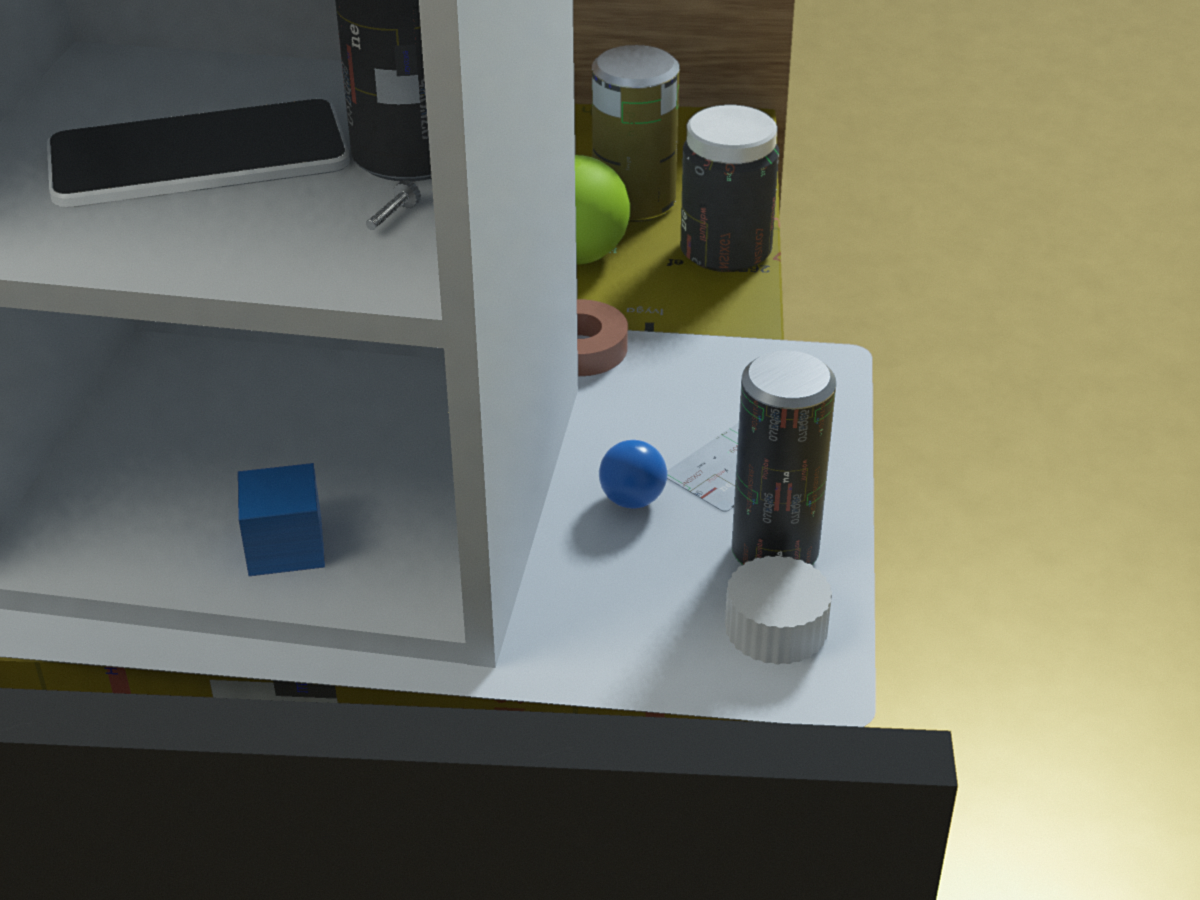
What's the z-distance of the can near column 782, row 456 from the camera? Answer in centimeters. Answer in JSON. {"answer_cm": 96.1}
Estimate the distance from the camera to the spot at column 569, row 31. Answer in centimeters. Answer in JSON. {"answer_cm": 99.8}
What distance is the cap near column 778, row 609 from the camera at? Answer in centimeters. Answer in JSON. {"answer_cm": 96.1}
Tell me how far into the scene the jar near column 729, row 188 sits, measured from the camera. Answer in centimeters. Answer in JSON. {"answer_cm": 123.9}
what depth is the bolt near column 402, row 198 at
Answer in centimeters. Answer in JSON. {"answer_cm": 89.7}
